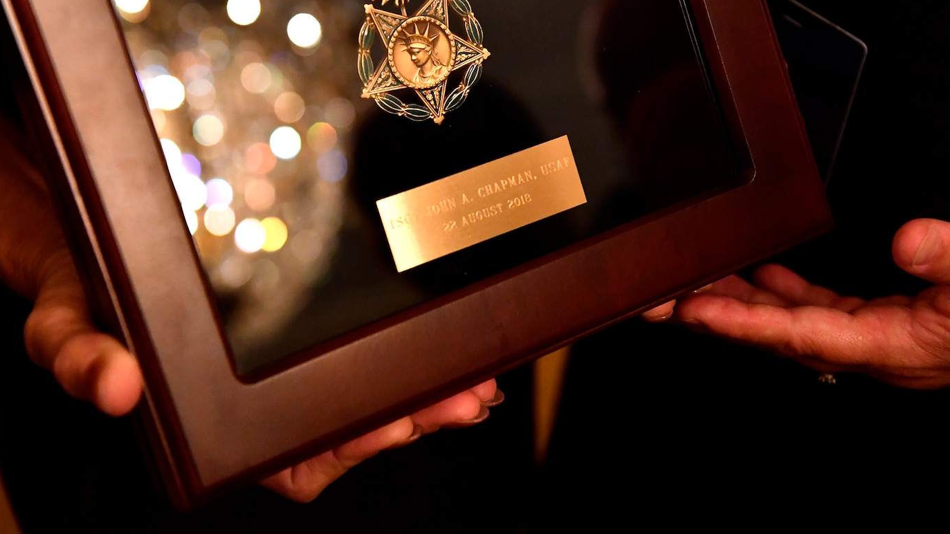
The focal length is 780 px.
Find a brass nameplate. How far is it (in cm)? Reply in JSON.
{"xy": [481, 204], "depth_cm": 30.2}
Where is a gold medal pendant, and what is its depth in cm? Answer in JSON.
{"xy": [416, 32], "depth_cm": 29.5}
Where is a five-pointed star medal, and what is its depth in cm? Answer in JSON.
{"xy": [399, 30], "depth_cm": 29.5}
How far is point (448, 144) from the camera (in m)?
0.301
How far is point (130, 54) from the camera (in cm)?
25.7
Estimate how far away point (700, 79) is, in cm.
33.2
